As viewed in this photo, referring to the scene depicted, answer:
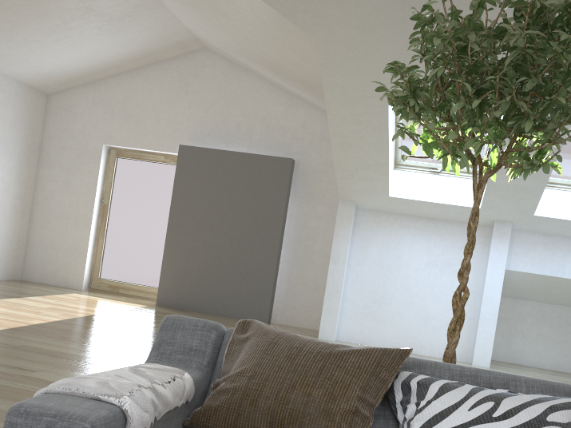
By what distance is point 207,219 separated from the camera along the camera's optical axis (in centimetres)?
972

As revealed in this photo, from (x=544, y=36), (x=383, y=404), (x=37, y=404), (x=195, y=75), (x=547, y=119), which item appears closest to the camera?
(x=37, y=404)

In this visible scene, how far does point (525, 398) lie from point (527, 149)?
0.92 m

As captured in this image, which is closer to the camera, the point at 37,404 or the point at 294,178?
the point at 37,404

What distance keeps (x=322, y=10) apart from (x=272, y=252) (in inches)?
169

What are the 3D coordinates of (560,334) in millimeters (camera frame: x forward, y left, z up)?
(8934, -3521, -1549)

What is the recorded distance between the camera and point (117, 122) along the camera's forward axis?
1046 cm

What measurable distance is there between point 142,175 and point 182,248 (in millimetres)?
1468

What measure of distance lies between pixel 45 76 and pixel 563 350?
7850 millimetres

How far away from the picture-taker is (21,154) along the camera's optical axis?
10.2 metres

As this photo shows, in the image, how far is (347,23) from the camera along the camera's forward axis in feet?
19.2

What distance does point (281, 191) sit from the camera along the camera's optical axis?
9.54 m

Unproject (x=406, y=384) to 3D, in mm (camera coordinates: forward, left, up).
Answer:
(1982, -346, -486)

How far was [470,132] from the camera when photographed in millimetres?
2344

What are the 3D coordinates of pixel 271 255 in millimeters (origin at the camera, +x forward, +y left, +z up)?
(9489, 193, -566)

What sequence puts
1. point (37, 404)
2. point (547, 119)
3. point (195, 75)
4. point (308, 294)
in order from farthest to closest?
point (195, 75) > point (308, 294) > point (547, 119) > point (37, 404)

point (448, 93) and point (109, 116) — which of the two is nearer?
point (448, 93)

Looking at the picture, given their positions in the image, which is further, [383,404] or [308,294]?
[308,294]

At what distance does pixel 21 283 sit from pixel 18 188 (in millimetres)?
1369

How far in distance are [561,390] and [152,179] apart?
29.5 feet

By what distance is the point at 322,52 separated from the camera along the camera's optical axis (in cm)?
624

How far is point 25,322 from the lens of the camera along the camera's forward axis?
6.34m

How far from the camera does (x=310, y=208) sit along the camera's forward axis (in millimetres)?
9760
